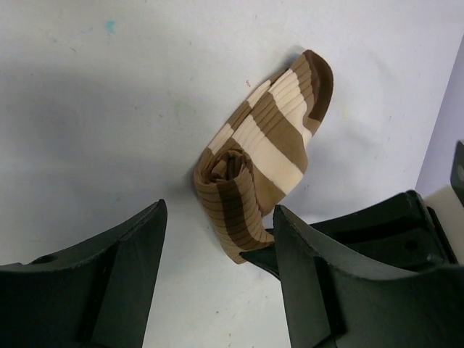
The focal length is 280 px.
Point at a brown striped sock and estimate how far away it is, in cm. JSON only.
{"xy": [259, 132], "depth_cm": 22.8}
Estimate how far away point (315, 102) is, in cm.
25.0
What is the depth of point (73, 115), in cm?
14.1
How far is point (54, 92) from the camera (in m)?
0.133
